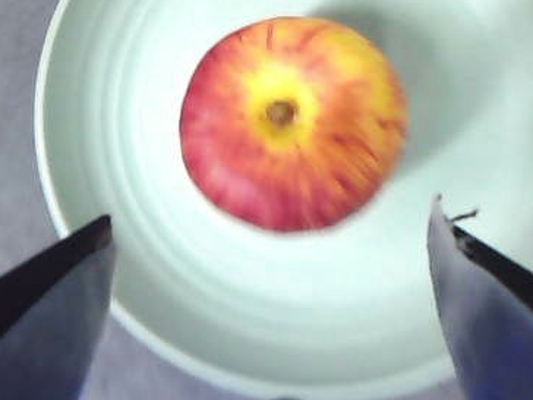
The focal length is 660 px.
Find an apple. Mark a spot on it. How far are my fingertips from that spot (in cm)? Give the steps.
Where the fingertips would meet: at (276, 233), depth ≈ 13.4 cm
Apple: at (292, 112), depth ≈ 18.6 cm
Ahead = object depth − fingertip depth = 18.6 − 13.4 = 5.2 cm
Right of the fingertips ≈ 0.4 cm
Down from the fingertips ≈ -2.4 cm
Straight-line distance = √(ahead² + right² + down²) = √(5.2² + 0.4² + (-2.4)²) = 5.7 cm
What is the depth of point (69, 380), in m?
0.108
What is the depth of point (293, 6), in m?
0.248
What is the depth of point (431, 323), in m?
0.239
